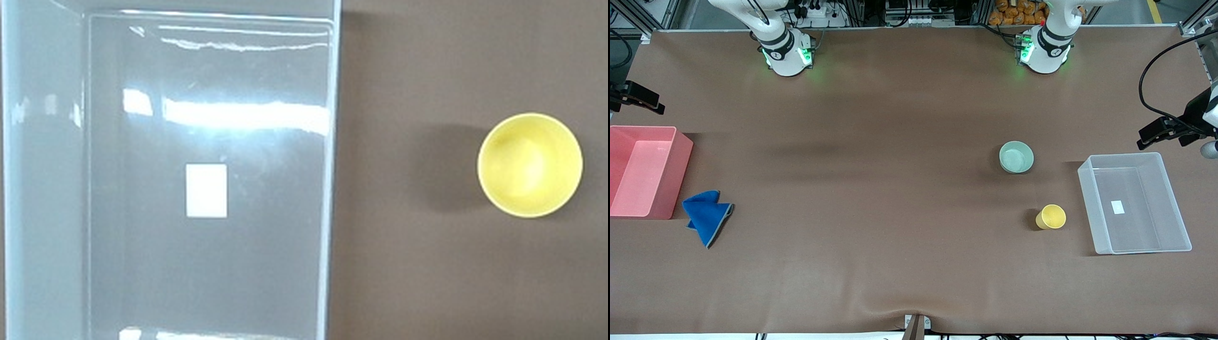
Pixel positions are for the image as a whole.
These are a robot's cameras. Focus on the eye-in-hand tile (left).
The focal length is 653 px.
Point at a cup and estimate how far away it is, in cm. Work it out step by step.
Pixel: (531, 165)
Endpoints: (513, 216), (546, 116)
Size in pixels = √((546 − 513)² + (216 − 116)²) = 105 px
True size ≈ 8.6 cm
Distance = focal length × true size / size in pixels = 653 × 8.6 / 105 = 53.5 cm
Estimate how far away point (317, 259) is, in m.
0.575
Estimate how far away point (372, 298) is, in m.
0.578
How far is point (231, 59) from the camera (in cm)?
55.6
